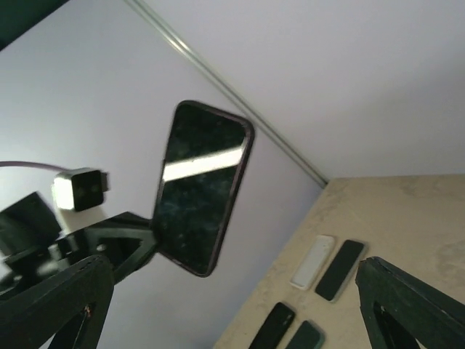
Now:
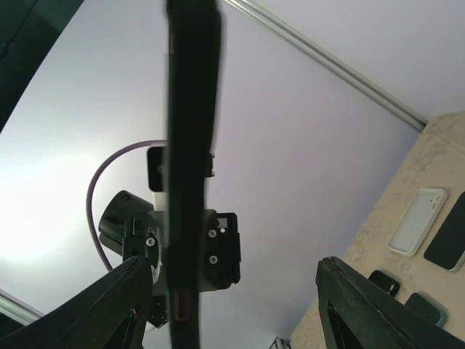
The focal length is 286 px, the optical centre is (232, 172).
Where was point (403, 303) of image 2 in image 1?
[296, 329]
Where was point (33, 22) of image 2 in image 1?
out of view
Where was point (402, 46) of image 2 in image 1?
[313, 123]
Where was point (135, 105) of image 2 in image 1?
[77, 127]
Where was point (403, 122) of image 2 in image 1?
[311, 179]
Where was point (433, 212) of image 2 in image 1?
[324, 255]
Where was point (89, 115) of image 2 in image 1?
[23, 129]
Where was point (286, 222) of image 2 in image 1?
hidden
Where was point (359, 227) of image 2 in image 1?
[269, 264]
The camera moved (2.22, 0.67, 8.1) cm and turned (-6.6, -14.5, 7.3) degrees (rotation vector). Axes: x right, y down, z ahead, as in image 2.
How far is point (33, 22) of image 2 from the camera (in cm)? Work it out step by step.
Same point in image 1: out of view, so can't triangulate
Estimated depth ≈ 228.4 cm
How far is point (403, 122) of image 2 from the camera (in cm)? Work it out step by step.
Same point in image 1: (311, 179)
Lens distortion: small
With the camera's turn undone = (311, 179) rotated by (6.6, 14.5, -7.3) degrees = (395, 128)
Parallax in x = 395 - 403 = -8 px, too small to triangulate
Estimated depth ≈ 79.1 cm
